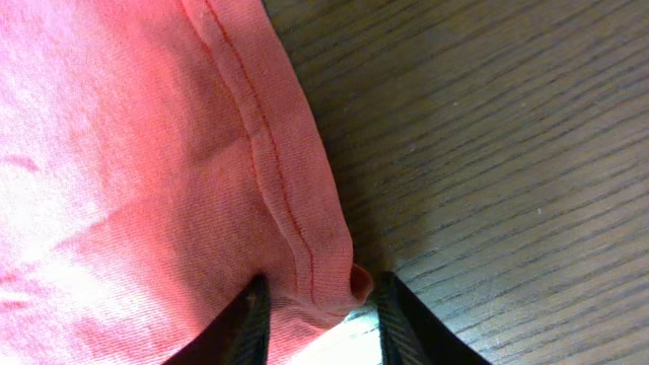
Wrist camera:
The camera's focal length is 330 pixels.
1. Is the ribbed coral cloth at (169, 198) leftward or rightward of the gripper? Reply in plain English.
To reach the ribbed coral cloth at (169, 198), the hand has to go left.
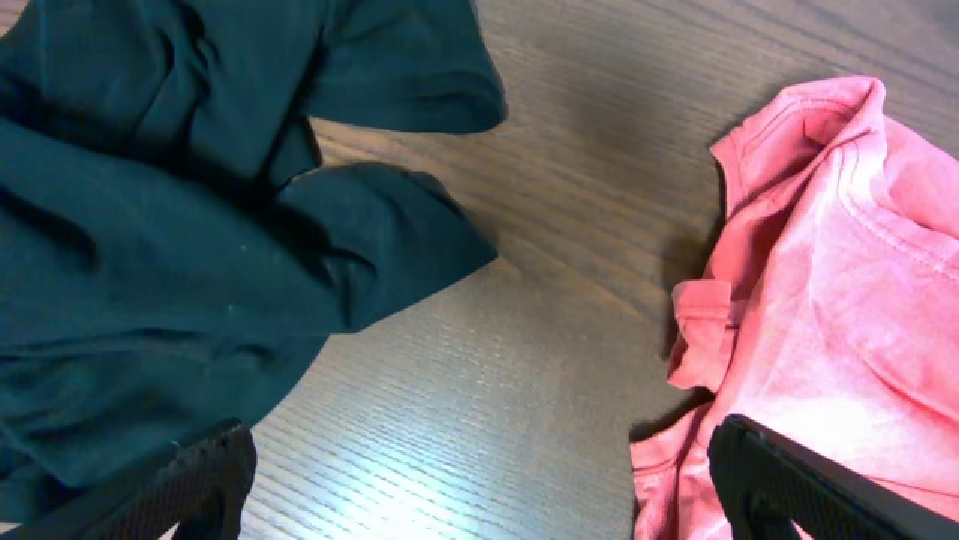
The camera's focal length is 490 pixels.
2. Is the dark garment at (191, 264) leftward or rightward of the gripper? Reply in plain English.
To reach the dark garment at (191, 264), the hand has to go left.
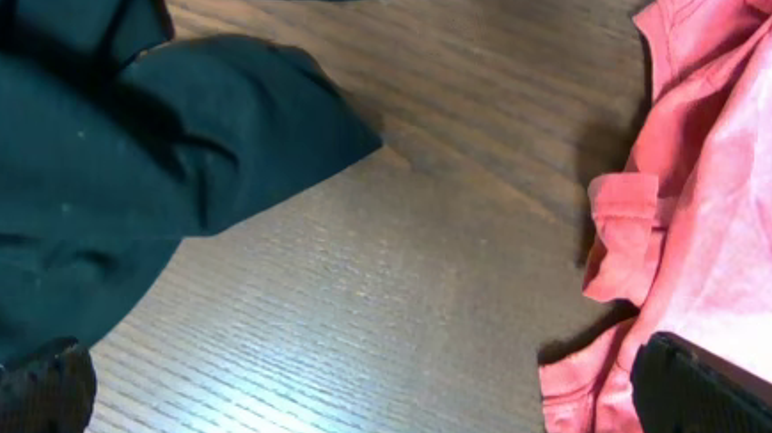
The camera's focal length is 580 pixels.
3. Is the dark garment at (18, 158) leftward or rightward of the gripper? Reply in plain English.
To reach the dark garment at (18, 158), the hand has to go left.
